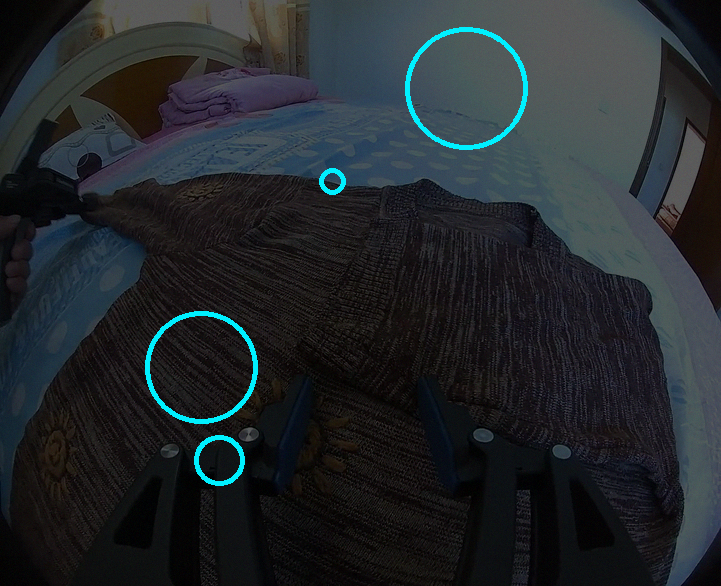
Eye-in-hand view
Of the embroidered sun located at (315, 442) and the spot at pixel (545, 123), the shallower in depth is the embroidered sun located at (315, 442).
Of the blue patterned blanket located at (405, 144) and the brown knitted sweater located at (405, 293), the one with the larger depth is the blue patterned blanket.
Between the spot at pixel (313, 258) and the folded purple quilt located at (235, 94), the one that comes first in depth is the spot at pixel (313, 258).
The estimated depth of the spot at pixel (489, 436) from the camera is seven centimetres.
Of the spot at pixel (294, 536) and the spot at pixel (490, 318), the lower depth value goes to the spot at pixel (294, 536).
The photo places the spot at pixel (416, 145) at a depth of forty-one centimetres.
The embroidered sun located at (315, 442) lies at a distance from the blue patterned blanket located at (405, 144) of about forty-six centimetres.
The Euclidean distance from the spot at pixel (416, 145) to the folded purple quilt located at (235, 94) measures seventy-one centimetres.
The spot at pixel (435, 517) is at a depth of eight centimetres.
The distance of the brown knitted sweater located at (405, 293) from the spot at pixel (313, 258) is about seven centimetres.
